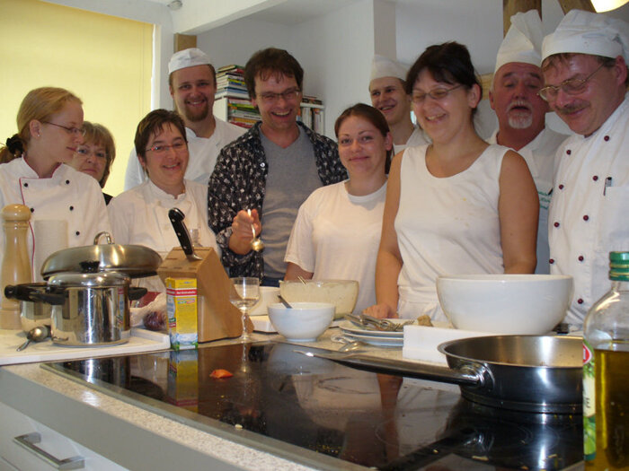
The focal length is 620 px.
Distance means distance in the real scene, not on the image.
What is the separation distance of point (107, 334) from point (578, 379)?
3.21 feet

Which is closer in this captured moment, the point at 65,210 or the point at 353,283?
the point at 353,283

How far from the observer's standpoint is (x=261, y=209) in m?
2.67

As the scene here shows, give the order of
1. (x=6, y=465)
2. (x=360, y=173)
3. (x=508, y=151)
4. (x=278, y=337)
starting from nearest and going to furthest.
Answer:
(x=6, y=465)
(x=278, y=337)
(x=508, y=151)
(x=360, y=173)

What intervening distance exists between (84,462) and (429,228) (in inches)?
49.4

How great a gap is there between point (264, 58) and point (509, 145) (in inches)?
43.5

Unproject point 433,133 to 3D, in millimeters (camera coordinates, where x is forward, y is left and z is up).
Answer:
(2004, -385, 331)

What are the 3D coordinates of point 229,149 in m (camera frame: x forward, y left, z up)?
(2.69, 0.37, 0.37)

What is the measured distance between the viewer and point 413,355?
117 cm

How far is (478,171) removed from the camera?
1.90 metres

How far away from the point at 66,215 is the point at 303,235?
98 centimetres

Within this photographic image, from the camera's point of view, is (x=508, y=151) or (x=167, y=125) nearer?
(x=508, y=151)

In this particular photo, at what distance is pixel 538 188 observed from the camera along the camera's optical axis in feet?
7.82

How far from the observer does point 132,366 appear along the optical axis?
1.16 metres

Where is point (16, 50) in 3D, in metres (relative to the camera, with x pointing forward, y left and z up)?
(4.41, 2.12, 1.32)

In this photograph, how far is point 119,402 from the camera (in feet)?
3.02

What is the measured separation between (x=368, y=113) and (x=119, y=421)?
1800 mm

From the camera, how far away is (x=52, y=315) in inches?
53.6

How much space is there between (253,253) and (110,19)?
3155 millimetres

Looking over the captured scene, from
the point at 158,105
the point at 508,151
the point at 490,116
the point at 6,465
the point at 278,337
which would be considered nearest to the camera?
the point at 6,465

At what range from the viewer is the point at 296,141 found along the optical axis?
2.79m

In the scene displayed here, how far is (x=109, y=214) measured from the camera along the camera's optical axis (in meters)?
2.80

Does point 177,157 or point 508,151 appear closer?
point 508,151
